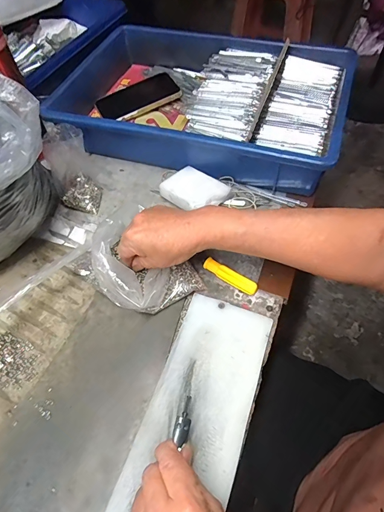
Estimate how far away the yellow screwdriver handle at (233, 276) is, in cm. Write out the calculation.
Endpoints: (203, 262), (256, 291)
Real span ≈ 7.2 cm
Apparent span = sqrt((256 - 203)^2 + (291 - 262)^2) = 60 px
Focal length ≈ 340 px
Distance from the camera = focal length * real span / apparent span = 340 * 7.2 / 60 = 40.8 cm
